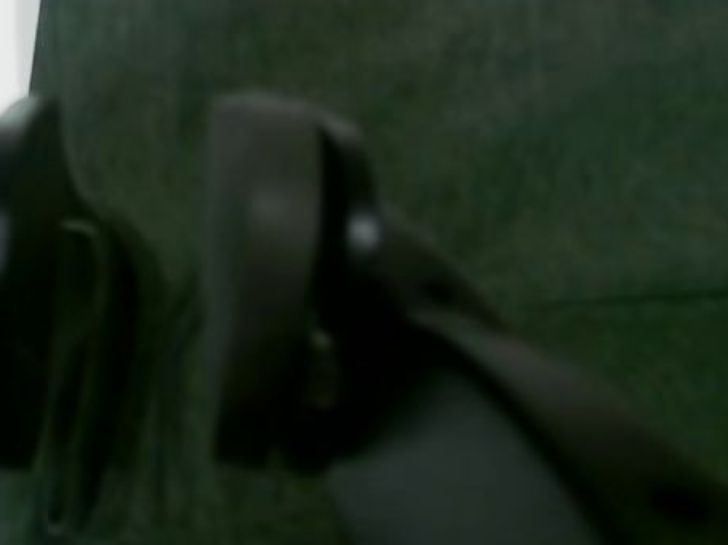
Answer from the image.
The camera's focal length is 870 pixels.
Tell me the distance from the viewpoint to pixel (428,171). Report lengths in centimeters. 18.1 cm.
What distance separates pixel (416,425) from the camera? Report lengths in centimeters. 8.5 cm.
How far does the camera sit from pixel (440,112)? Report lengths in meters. 0.181 m.
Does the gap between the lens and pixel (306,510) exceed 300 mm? Nope.
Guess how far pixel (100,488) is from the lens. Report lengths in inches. 6.2 in.
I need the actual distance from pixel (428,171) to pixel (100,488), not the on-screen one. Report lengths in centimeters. 8.9 cm.
